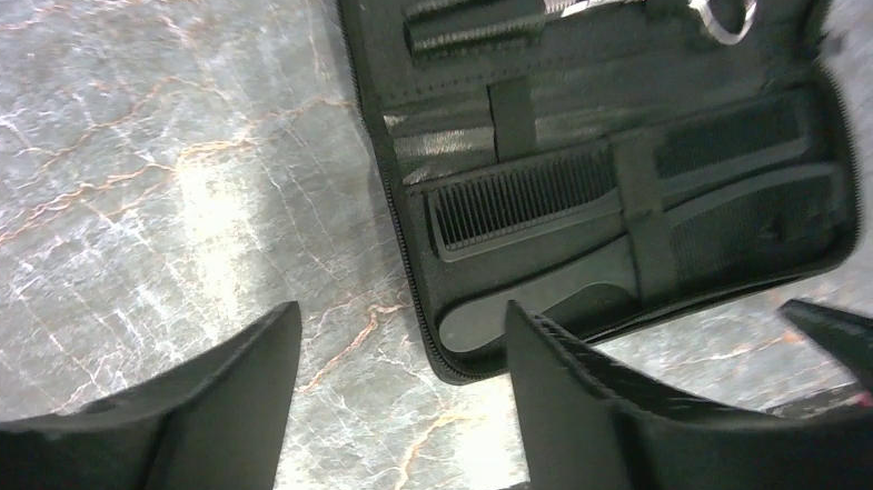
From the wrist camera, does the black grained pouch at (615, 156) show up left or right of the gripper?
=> right
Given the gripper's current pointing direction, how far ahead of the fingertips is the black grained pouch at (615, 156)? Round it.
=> approx. 9 cm
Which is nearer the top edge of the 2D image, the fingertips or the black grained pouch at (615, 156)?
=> the black grained pouch at (615, 156)
